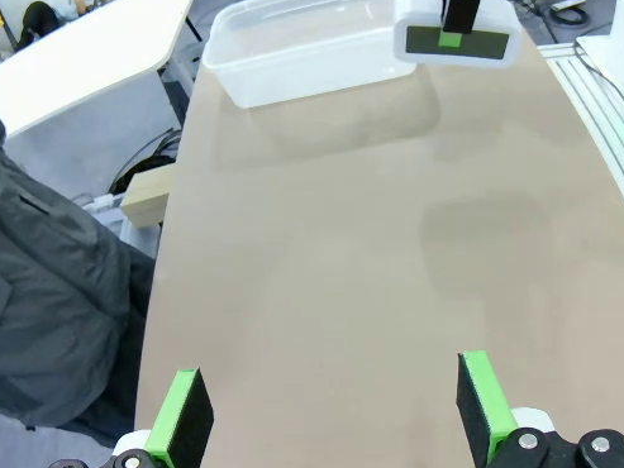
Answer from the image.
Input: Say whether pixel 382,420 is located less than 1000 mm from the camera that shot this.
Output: yes
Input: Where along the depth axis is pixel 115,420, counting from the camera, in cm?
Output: 65.0
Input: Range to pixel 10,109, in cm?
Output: 106.7
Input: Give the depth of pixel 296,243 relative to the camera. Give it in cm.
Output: 54.8
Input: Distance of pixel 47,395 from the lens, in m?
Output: 0.525
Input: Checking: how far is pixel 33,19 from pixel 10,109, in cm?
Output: 299.5
